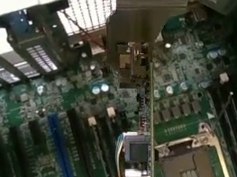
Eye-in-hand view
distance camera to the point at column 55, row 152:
35.6 centimetres
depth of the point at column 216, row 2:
31.2 centimetres
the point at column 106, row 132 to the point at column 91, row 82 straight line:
5.5 centimetres
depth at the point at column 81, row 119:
36.2 centimetres
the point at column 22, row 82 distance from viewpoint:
37.0 centimetres
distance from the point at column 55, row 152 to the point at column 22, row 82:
8.1 centimetres
